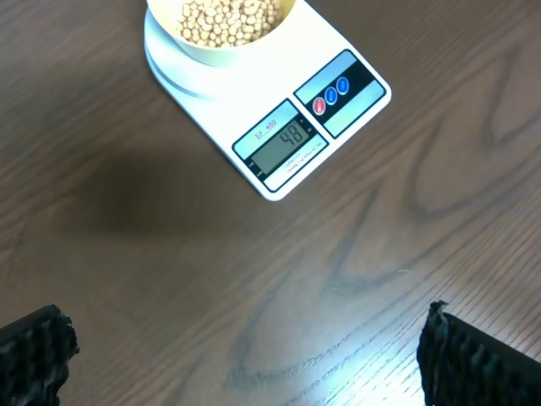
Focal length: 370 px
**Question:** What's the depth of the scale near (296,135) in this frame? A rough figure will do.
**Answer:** about 32 centimeters

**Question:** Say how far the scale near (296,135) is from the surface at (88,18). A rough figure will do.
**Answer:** about 25 centimeters

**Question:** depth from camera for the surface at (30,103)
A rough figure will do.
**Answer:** about 34 centimeters

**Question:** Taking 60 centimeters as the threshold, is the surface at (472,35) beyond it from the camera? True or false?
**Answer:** false

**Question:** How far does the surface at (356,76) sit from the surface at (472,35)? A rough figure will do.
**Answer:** about 13 centimeters

